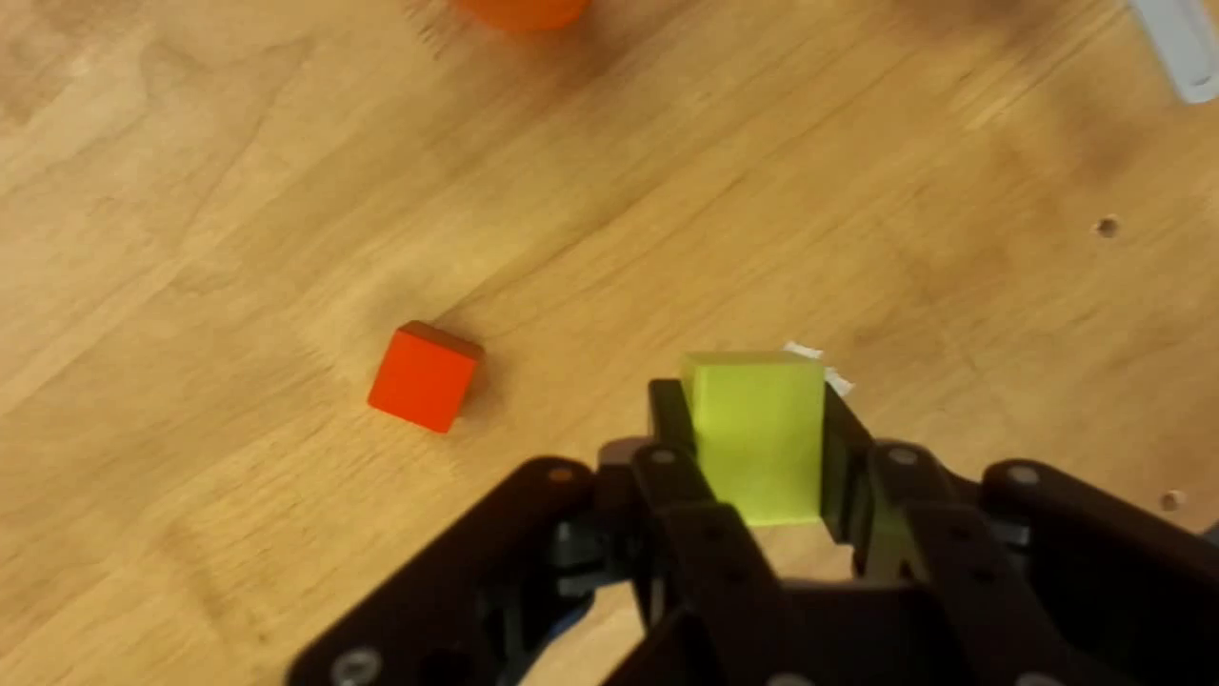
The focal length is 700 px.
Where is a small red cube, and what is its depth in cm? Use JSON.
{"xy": [425, 379], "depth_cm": 26.4}
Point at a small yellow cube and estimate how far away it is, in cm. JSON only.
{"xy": [758, 438], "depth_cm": 14.9}
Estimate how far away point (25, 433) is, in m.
0.29
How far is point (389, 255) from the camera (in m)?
0.28
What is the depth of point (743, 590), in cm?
8.6
